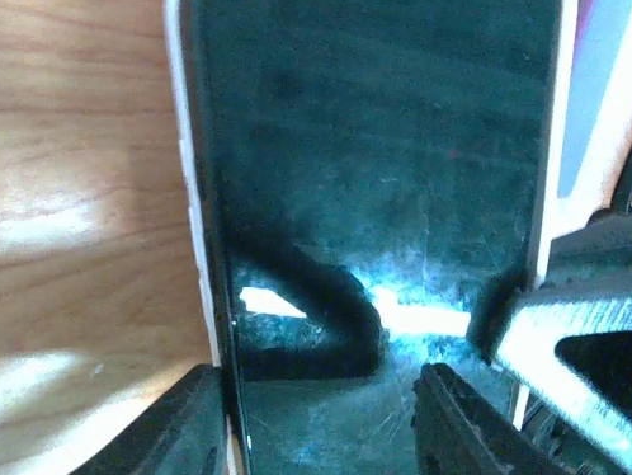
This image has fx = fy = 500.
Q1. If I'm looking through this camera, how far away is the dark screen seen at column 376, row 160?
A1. approx. 9.0 cm

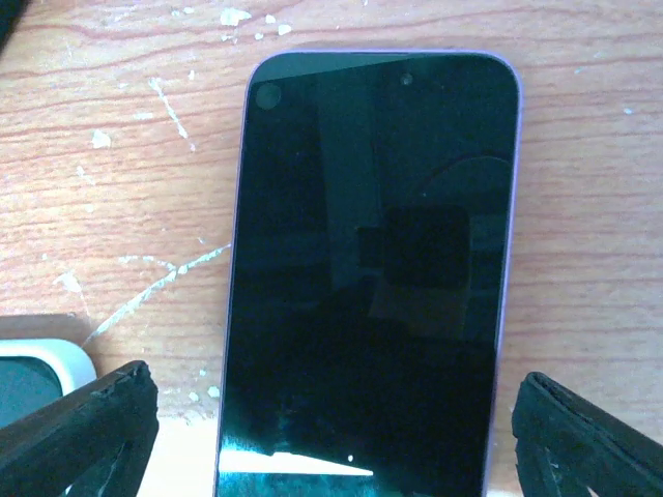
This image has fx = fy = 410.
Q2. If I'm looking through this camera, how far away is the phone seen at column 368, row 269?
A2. approx. 10.3 cm

